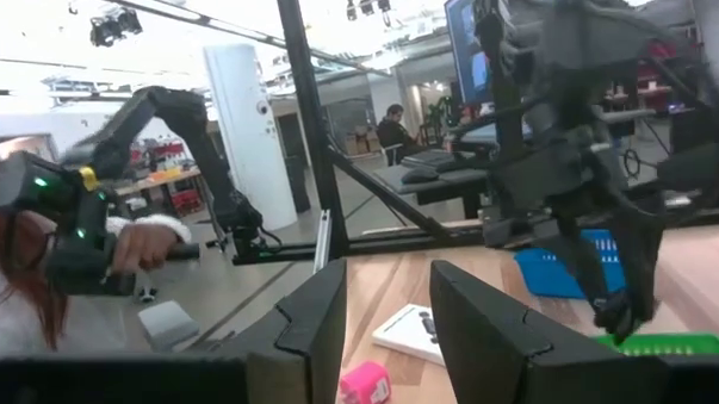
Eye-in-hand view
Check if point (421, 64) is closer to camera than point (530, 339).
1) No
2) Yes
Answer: 1) No
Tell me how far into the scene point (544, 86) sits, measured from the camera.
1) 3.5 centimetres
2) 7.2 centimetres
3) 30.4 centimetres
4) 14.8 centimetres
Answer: 3) 30.4 centimetres
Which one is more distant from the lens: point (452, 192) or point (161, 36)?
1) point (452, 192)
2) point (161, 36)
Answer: 2) point (161, 36)
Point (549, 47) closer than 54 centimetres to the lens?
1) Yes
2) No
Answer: 1) Yes
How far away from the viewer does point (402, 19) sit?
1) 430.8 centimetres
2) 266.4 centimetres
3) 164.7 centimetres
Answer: 1) 430.8 centimetres
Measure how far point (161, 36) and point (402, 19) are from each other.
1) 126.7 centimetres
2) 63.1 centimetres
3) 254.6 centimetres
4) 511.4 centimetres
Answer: 3) 254.6 centimetres
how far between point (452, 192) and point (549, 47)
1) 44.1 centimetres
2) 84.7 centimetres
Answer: 2) 84.7 centimetres
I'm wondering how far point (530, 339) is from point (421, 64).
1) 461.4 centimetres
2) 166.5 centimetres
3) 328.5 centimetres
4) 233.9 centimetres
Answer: 1) 461.4 centimetres
